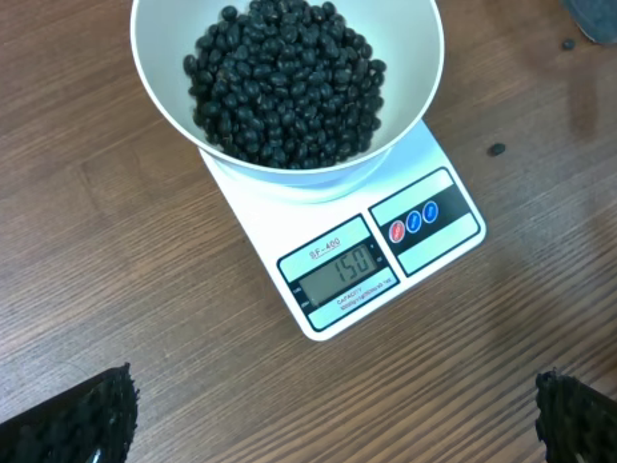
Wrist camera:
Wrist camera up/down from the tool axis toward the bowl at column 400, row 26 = up
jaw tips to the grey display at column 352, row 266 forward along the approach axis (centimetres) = 19
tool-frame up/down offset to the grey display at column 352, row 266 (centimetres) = 7 down
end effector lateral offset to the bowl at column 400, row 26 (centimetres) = 3 right
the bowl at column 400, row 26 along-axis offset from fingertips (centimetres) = 24
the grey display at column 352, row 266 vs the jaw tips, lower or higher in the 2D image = higher
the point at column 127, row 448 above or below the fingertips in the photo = below
